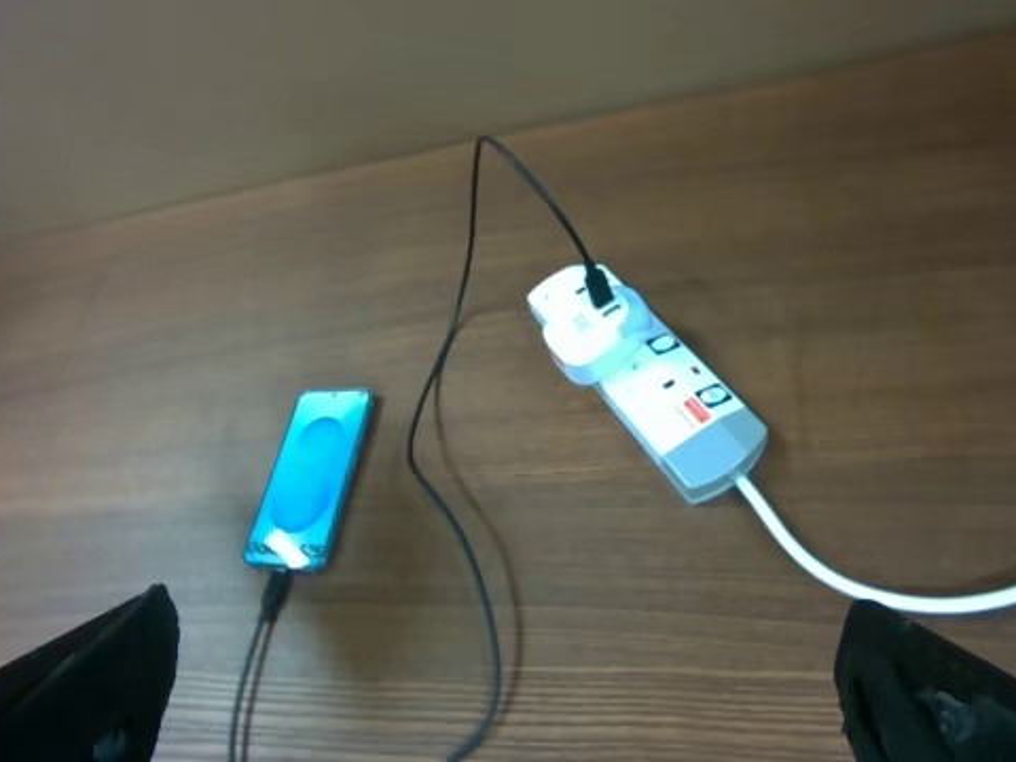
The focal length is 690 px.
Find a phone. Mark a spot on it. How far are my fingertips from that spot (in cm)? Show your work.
Where the fingertips would meet: pixel (505, 631), depth ≈ 9.5 cm
Phone: pixel (295, 525), depth ≈ 49.3 cm
Ahead = object depth - fingertip depth = 49.3 - 9.5 = 39.8 cm
Right of the fingertips ≈ -15.2 cm
Down from the fingertips ≈ 7.1 cm
Straight-line distance = √(ahead² + right² + down²) = √(39.8² + (-15.2)² + 7.1²) = 43.2 cm
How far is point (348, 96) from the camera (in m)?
0.677
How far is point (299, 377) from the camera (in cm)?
58.6
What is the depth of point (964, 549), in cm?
37.1
